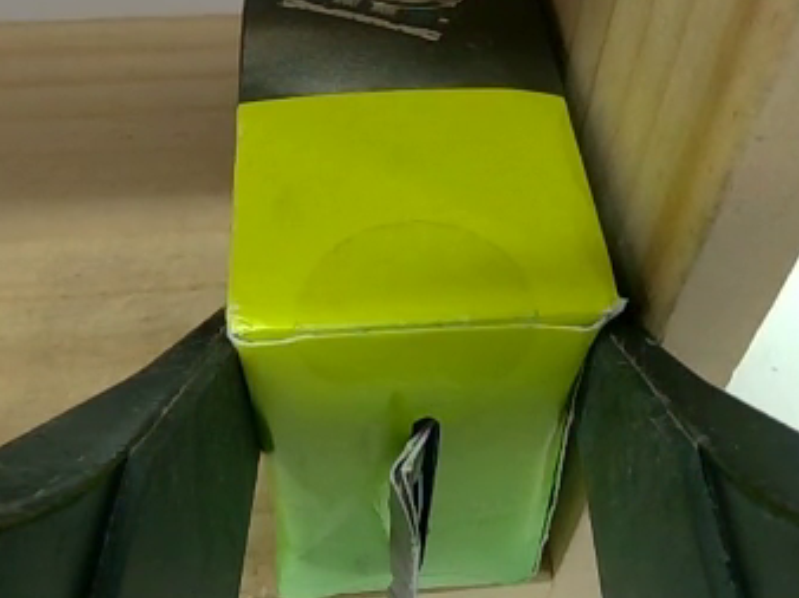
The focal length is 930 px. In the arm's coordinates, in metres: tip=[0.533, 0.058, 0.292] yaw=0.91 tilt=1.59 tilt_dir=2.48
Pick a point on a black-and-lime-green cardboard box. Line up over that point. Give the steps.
Black-and-lime-green cardboard box: at (419, 273)
Going straight down, the gripper lands at: (404, 309)
Error right in the picture ~ 0.002 m
Error up in the picture ~ -0.009 m (measured parallel to the ground, though from here the point appears above the landing spot)
Picture right, in the arm's axes = (cos(yaw), sin(yaw)) = (cos(0.91), sin(0.91)) = (0.614, 0.790)
Picture up, in the arm's axes = (-sin(yaw), cos(yaw)) = (-0.790, 0.614)
Move = error right * picture right + error up * picture up = 0.002 * (0.614, 0.790) + (-0.009) * (-0.790, 0.614) = (0.008, -0.004) m
New position = tip + move = (0.533, 0.058) + (0.008, -0.004) = (0.541, 0.054) m
Length of the move = sqrt(0.008**2 + (-0.004)**2) = 0.009 m
Already lined up (within 0.02 m)? 0.009 < 0.02, so yes
